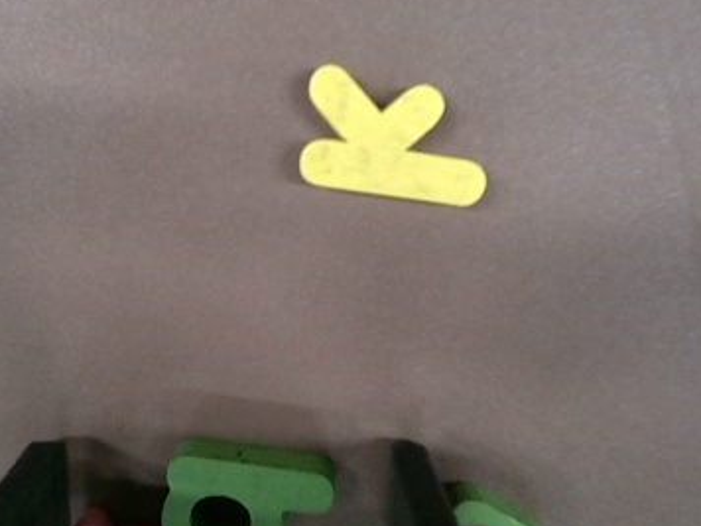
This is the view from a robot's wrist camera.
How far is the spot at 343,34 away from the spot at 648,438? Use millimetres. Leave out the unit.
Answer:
98
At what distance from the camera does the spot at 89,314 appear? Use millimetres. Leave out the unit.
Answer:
149
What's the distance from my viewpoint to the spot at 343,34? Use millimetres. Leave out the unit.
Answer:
141
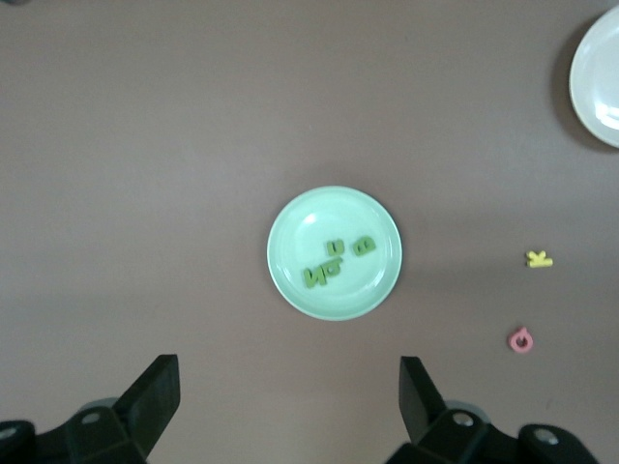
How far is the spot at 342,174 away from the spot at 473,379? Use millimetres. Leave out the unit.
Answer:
384
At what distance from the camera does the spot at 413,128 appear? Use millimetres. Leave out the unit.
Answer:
557
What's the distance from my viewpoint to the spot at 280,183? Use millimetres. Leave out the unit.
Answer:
579
